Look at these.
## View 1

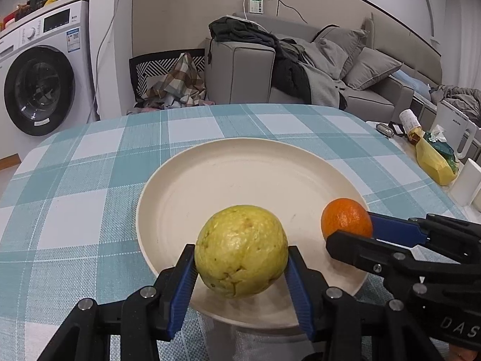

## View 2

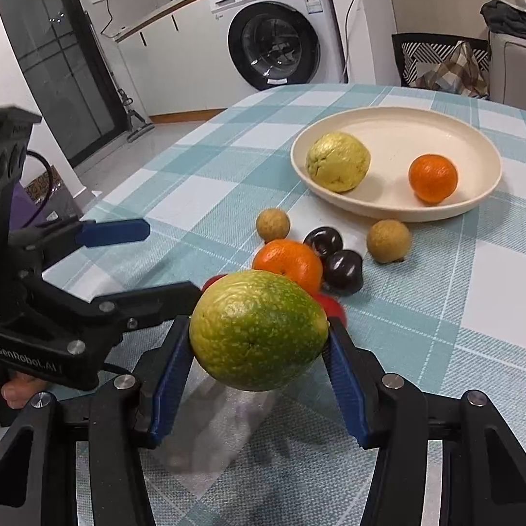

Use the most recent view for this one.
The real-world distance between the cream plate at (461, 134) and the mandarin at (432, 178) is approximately 12 cm.
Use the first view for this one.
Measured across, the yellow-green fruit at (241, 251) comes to 5 cm.
